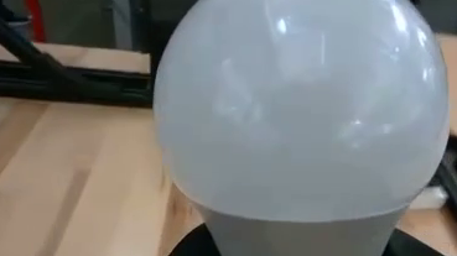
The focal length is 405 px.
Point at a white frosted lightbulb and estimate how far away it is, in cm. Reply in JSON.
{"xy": [302, 94], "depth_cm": 6.2}
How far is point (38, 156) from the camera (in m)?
0.468
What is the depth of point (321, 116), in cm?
6.2
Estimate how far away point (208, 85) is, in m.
0.065
